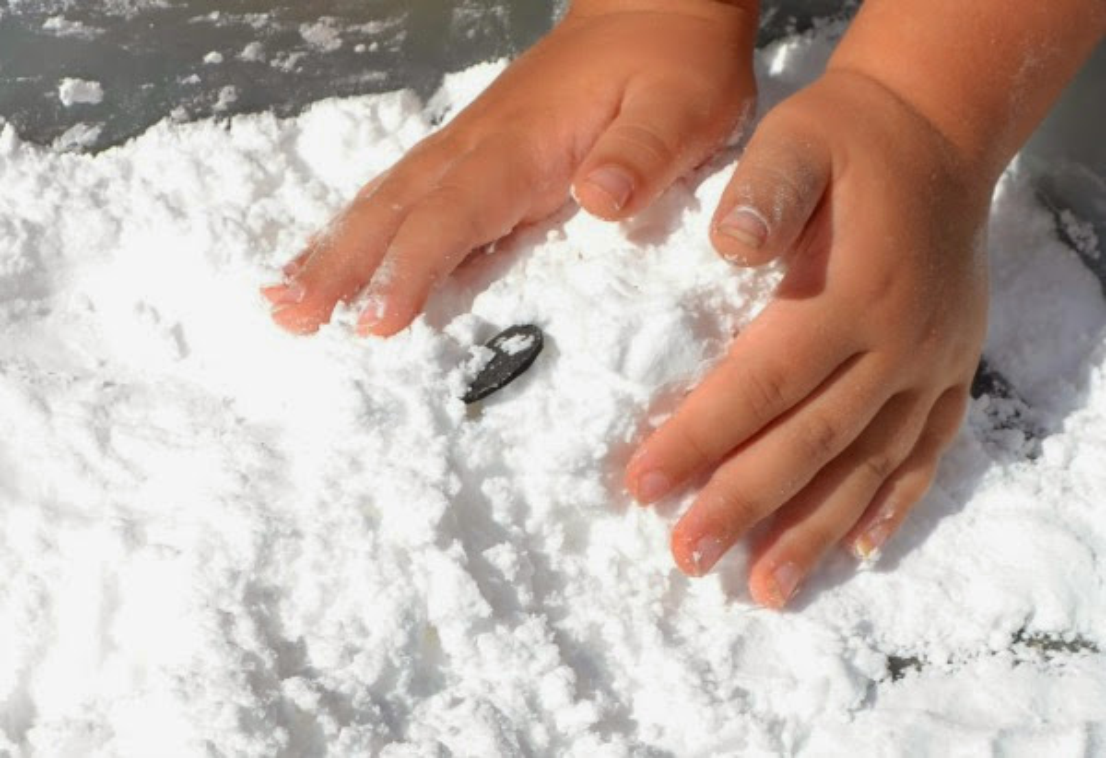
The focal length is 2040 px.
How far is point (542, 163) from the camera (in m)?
0.441
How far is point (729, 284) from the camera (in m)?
0.417
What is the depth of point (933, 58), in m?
0.442
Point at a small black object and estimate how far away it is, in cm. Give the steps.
Location: (505, 360)
Endpoints: (469, 401), (537, 327)
Apparent span = √((537 - 469)² + (401 - 327)²) = 100 px
True span ≈ 2.0 cm
Depth = focal length · true span / apparent span = 2040 · 2.0 / 100 = 40.8 cm
